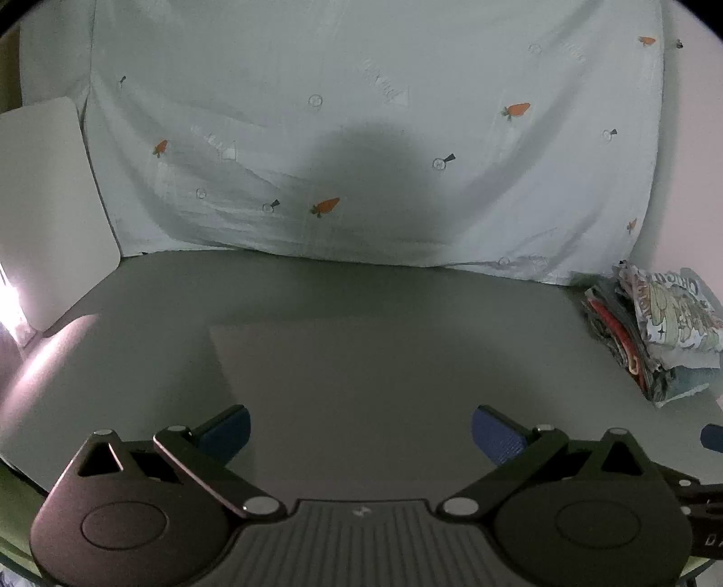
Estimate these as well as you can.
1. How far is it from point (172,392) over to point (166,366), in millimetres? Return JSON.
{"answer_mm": 64}
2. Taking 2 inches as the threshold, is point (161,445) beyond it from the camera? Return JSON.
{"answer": true}
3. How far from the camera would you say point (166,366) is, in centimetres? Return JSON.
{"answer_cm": 49.5}
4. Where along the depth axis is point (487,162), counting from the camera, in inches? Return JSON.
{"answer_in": 24.4}
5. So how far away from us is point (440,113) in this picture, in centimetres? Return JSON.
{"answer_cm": 57.4}
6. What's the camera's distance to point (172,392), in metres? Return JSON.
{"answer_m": 0.454}
